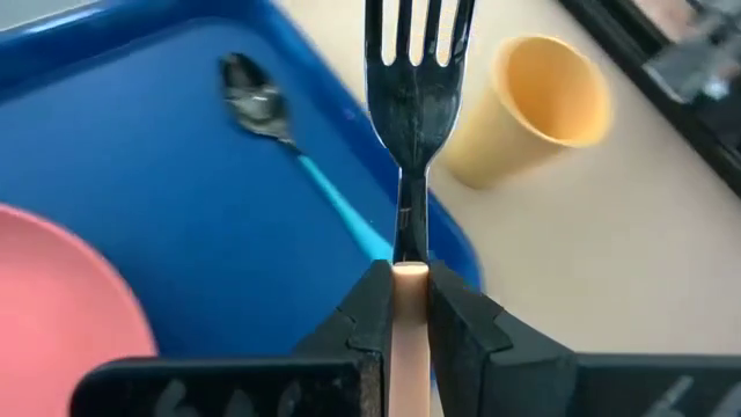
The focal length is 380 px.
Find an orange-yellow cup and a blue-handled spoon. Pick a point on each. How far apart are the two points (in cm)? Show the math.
Orange-yellow cup: at (541, 115), depth: about 27.2 cm
Blue-handled spoon: at (256, 102), depth: about 29.5 cm
Offset across the image: about 21.5 cm
Depth offset = 29.5 - 27.2 = 2.3 cm
Distance = sqrt(offset across the image^2 + depth offset^2) = sqrt(21.5^2 + 2.3^2) = 21.6 cm
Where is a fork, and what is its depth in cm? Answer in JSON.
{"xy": [412, 92], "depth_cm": 10.2}
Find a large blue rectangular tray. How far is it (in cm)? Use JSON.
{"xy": [132, 162], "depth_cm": 26.6}
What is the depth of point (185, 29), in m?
0.307
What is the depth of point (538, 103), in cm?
27.1
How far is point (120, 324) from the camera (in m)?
0.219
